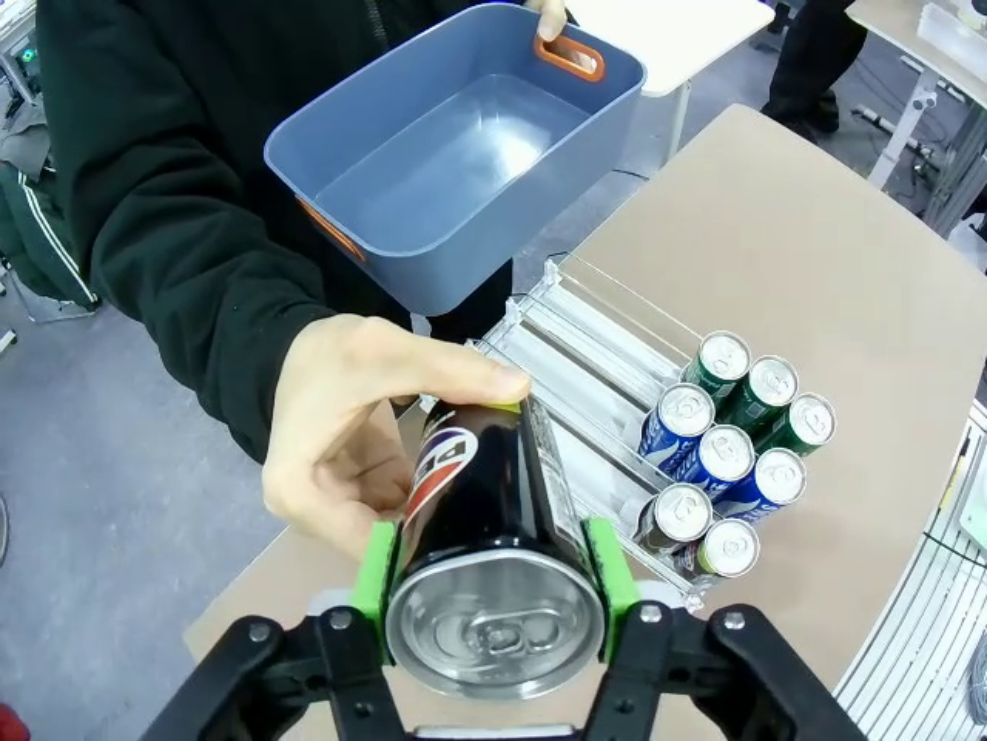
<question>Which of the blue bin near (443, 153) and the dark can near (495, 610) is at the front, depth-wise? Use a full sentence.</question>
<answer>The nearer to the camera, of the blue bin near (443, 153) and the dark can near (495, 610), is the dark can.</answer>
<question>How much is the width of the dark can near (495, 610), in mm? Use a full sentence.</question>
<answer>The dark can near (495, 610) is roughly 43 mm across.</answer>
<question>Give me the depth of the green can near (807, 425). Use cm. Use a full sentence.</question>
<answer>Along the camera's viewing axis, the green can near (807, 425) is 45.7 cm out.</answer>
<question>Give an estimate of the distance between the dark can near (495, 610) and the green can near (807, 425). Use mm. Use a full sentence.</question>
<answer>Measured in 3D, the distance from the dark can near (495, 610) to the green can near (807, 425) is 453 mm.</answer>
